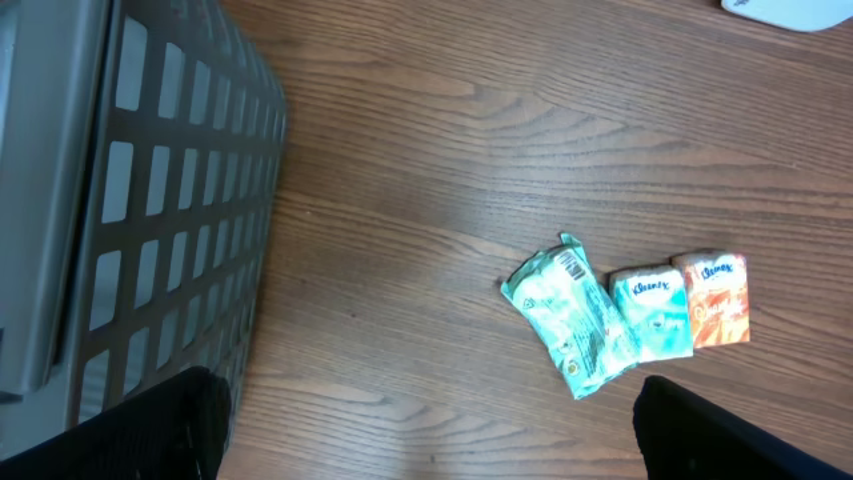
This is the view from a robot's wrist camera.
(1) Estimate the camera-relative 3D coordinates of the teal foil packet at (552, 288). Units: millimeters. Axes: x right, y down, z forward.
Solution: (102, 39, 357)
